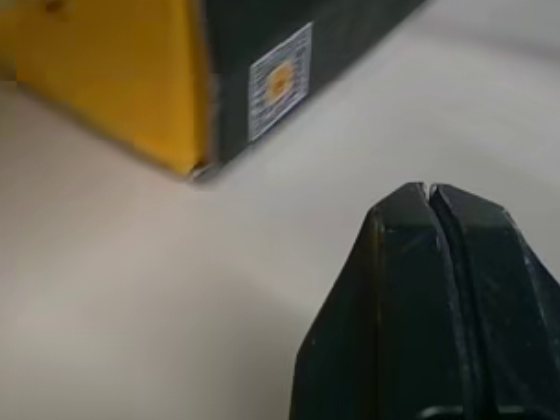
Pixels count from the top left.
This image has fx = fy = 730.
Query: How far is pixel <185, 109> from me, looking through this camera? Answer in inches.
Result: Approx. 6.6 in
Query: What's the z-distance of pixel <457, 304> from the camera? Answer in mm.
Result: Approx. 68 mm
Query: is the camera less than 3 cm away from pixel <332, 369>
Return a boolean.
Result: False
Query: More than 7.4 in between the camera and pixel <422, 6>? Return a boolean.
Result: True
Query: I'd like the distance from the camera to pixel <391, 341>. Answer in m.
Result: Approx. 0.065 m
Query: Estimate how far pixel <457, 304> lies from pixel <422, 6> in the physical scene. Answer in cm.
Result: Approx. 19.4 cm
